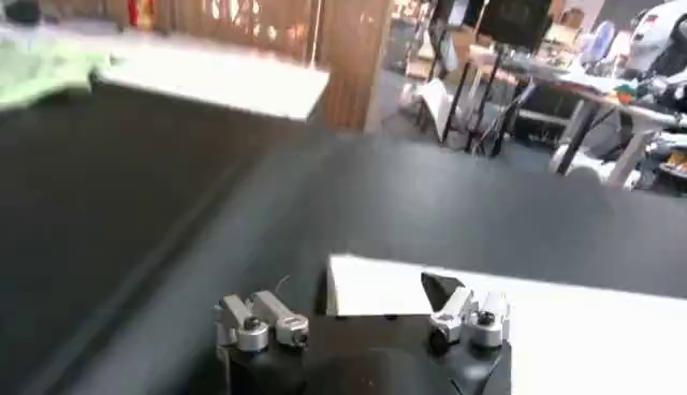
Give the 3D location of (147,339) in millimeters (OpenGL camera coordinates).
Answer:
(-113, -83, -205)

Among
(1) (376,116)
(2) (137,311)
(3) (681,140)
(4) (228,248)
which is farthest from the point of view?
(1) (376,116)

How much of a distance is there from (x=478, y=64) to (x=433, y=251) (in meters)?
2.914

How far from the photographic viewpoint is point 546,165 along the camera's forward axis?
318.3 cm

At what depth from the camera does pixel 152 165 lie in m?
0.373

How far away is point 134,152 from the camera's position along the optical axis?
39.1 cm

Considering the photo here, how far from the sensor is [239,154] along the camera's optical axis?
434mm

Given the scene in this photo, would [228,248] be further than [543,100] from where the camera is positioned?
No

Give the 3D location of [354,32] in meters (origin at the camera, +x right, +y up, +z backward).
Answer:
(0.039, 0.462, -0.990)

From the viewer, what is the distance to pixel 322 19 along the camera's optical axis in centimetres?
111.4

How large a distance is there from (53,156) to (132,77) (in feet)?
1.068

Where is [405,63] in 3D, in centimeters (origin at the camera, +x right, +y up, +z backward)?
(111.5, 232.3, -613.3)

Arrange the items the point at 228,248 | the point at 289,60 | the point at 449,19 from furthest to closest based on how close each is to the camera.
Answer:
the point at 449,19, the point at 289,60, the point at 228,248

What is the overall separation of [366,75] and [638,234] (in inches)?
28.61

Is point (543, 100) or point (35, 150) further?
point (543, 100)

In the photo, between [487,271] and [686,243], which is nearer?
[487,271]

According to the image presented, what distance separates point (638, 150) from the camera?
1578 mm

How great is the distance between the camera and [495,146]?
7.473ft

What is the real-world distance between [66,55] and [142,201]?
495 millimetres

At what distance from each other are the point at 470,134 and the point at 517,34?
636 mm

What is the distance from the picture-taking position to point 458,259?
0.329 meters

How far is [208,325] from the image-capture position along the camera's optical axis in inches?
8.70

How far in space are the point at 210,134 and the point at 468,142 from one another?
2184 mm
